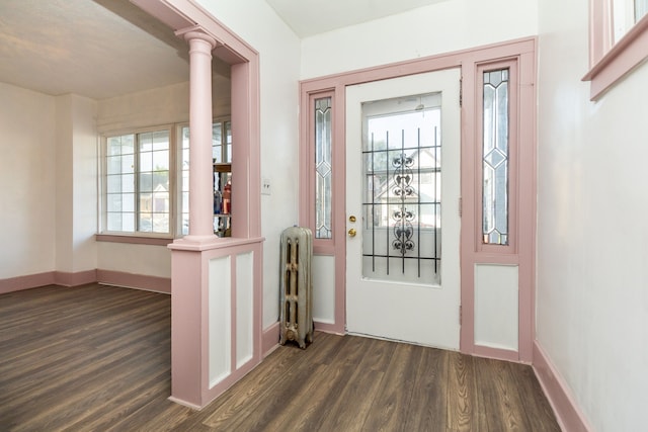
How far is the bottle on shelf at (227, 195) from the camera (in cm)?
311.9
